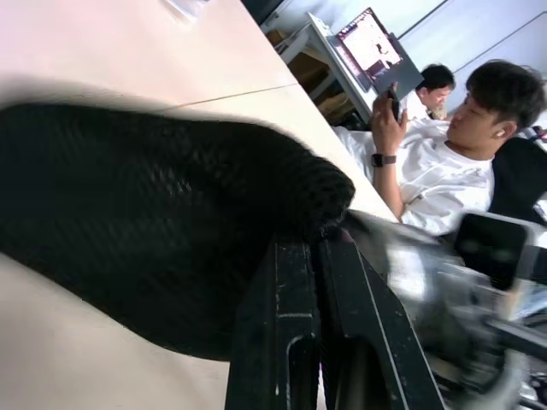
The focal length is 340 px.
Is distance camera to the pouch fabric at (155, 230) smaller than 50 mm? Nope.
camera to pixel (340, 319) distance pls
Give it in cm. About 6.1 cm.
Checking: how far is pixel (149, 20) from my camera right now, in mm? About 381 mm.
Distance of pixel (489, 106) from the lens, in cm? About 87.8 cm.
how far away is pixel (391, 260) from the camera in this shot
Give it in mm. About 103 mm.
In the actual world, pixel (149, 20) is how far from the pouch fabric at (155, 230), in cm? About 36.4 cm.
